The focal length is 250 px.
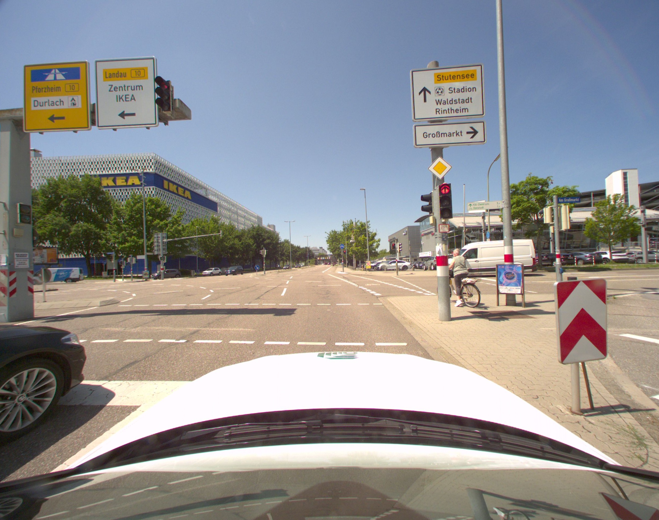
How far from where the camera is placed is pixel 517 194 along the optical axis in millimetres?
22321

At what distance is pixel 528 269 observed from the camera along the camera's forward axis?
16.9 meters

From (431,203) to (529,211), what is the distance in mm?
17777

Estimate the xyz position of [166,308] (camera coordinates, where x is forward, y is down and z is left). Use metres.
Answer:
(8.41, 1.68, 5.70)

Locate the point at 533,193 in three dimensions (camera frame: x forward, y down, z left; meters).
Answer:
(20.45, -5.32, -16.52)

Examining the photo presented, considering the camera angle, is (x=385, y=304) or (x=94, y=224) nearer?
(x=385, y=304)

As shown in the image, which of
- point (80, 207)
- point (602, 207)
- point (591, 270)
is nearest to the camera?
point (591, 270)

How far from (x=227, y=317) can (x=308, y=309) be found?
2.32 m

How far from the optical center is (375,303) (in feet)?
27.6

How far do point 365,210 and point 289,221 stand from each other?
25.1 metres

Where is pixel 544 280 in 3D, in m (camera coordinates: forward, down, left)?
(13.82, 1.23, -11.79)

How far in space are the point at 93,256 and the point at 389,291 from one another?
66449 millimetres

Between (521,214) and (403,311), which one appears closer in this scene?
(403,311)

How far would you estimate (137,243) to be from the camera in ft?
135

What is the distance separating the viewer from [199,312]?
734 centimetres

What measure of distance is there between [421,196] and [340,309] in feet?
13.0

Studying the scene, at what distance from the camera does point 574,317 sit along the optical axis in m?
6.01

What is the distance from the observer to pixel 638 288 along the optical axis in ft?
32.5

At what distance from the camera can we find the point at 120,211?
145 feet

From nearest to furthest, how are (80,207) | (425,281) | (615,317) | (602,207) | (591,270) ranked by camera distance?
(615,317) → (425,281) → (591,270) → (602,207) → (80,207)

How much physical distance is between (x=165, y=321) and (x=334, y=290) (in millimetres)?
7232

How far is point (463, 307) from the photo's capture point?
7.30 metres

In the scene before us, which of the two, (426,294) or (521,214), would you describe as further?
(521,214)
